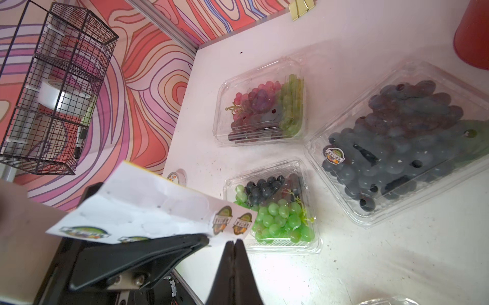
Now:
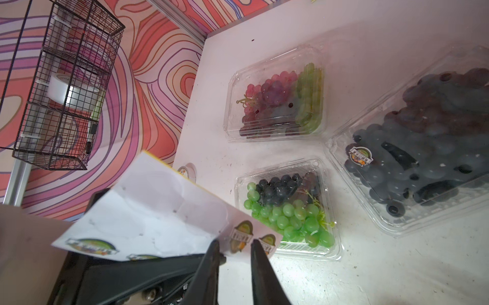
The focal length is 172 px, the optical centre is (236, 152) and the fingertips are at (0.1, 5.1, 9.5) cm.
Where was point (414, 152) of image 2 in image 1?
[377, 152]
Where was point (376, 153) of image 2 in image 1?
[348, 152]
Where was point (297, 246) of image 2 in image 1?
[282, 242]
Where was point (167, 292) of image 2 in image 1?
[155, 277]
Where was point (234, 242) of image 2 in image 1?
[216, 225]
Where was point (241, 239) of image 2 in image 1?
[222, 222]
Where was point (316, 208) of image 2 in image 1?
[298, 206]
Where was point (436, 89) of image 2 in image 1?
[395, 97]
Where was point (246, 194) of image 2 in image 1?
[235, 196]
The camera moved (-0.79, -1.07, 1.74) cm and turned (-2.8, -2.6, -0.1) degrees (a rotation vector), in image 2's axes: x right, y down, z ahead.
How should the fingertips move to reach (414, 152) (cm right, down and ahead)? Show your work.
Same point in image 1: (377, 152)
Lens distortion: small
With the camera's turn undone = (377, 152) rotated by (2.8, 2.6, 0.1) degrees = (391, 144)
Disparity in x = 391 − 414 = -23 px
Pixels from centre = 391 − 236 = 155 px
Depth = (focal length × move right − pixels from centre × move ahead) / disparity = (172 × (-0.79) − 155 × 1.74) / (-23) = (-135.88 − 269.7) / (-23) = -405.58 / (-23) = 17.6 cm
Right of the camera = (x − centre x) × depth / focal length = (414 − 236) × 17.6 / 172 = 18.2 cm
Down from the camera = (y − centre y) × depth / focal length = (152 − 152) × 17.6 / 172 = 0.0 cm
Offset = (right, down, depth) − fingertips = (18.2, 0.0, 17.6) − (0.1, 5.1, 9.5) = (18.1, -5.1, 8.1) cm
Is that point where the fingertips would close? no
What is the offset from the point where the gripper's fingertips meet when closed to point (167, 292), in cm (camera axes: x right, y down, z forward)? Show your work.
Same point in image 1: (155, 277)
Lens distortion: small
With the camera's turn undone = (155, 277) rotated by (2.8, 2.6, 0.1) degrees = (167, 262)
Disparity in y = 262 − 292 = -30 px
Pixels from centre = 262 − 152 = 110 px
Depth = (focal length × move down − pixels from centre × move ahead) / disparity = (172 × (-1.07) − 110 × 1.74) / (-30) = (-184.04 − 191.4) / (-30) = -375.44 / (-30) = 12.5 cm
Right of the camera ≈ -5.0 cm
Down from the camera ≈ 9.5 cm
Offset = (right, down, depth) − fingertips = (-5.0, 9.5, 12.5) − (0.1, 5.1, 9.5) = (-5.1, 4.4, 3.0) cm
Is that point where the fingertips would close? no
